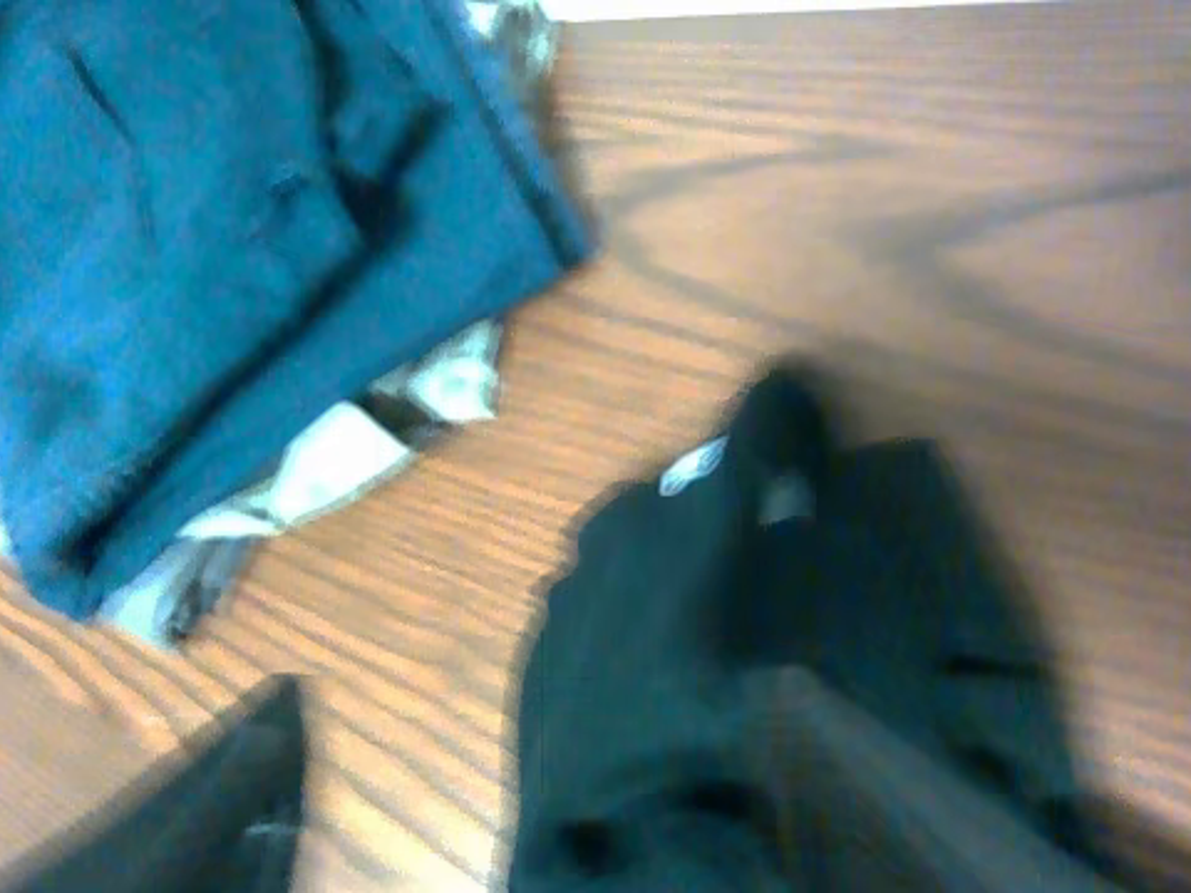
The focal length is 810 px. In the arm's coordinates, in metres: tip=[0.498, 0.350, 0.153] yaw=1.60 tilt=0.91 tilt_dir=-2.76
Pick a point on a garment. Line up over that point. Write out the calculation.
Garment: pixel (122, 231)
Going straight down, the gripper lands at: (687, 759)
Offset right in the picture ~ -0.191 m
Offset up in the picture ~ 0.179 m
Picture right, in the arm's axes = (cos(yaw), sin(yaw)) = (cos(1.60), sin(1.60)) = (-0.029, 1.000)
Picture up, in the arm's axes = (-sin(yaw), cos(yaw)) = (-1.000, -0.029)
Move = offset right * picture right + offset up * picture up = -0.191 * (-0.029, 1.000) + 0.179 * (-1.000, -0.029) = (-0.173, -0.196) m
Target = tip + move = (0.498, 0.350) + (-0.173, -0.196) = (0.325, 0.154) m
Distance to move = sqrt((-0.173)**2 + (-0.196)**2) = 0.261 m
Lined up before moving (within 0.02 m)? 0.261 >= 0.02, so no
